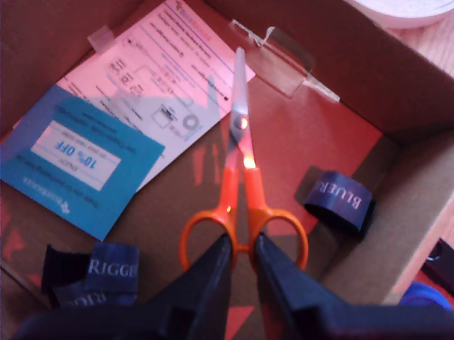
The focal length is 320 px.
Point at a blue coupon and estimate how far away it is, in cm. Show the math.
Position in the image: (79, 162)
Edge pixels: (19, 124), (133, 194)
Size in pixels = √((133 − 19)² + (194 − 124)²) = 134 px
Real size ≈ 7.8 cm
Depth = focal length × real size ÷ size in pixels = 320 × 7.8 ÷ 134 = 18.6 cm
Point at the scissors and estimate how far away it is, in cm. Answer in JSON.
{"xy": [260, 214], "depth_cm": 12.3}
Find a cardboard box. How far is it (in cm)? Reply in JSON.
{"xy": [386, 137], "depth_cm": 19.9}
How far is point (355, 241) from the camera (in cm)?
17.0
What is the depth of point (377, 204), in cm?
17.7
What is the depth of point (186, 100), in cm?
19.5
